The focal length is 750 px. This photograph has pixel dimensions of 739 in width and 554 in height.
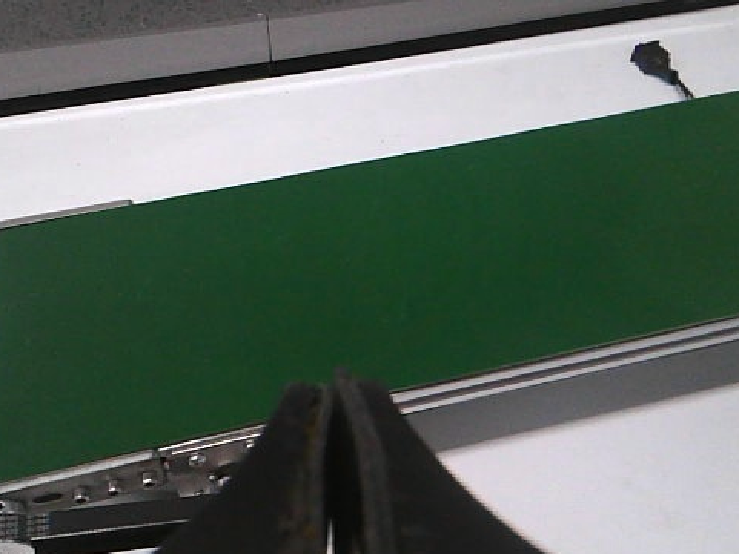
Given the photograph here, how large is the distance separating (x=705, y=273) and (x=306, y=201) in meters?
0.206

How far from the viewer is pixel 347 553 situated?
4.14 inches

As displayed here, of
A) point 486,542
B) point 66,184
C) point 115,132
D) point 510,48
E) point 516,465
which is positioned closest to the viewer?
point 486,542

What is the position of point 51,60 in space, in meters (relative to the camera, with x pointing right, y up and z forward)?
(-0.232, 0.158, 0.537)

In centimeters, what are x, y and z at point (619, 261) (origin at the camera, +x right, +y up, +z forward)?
(12.5, 0.8, 38.7)

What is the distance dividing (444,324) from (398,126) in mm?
234

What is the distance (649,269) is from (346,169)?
16.8 centimetres

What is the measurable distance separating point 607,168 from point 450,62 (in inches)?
8.43

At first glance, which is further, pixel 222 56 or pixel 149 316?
pixel 222 56

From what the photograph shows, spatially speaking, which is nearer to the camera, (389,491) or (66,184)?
(389,491)

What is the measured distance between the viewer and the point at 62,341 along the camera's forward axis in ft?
1.163

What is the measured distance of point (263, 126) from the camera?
0.554 m

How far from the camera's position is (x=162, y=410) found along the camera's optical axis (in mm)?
333

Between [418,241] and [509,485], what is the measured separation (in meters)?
0.131

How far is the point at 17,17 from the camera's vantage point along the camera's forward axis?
50.2 centimetres

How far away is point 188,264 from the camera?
385 millimetres

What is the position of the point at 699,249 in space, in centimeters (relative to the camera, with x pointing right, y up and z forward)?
(16.6, 1.4, 39.2)

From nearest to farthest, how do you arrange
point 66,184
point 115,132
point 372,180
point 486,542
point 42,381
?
point 486,542
point 42,381
point 372,180
point 66,184
point 115,132

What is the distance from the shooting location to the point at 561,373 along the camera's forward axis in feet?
1.179

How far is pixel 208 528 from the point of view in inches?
2.96

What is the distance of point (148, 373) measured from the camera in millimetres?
345

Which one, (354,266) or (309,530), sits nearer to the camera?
(309,530)

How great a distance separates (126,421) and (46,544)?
0.187 ft
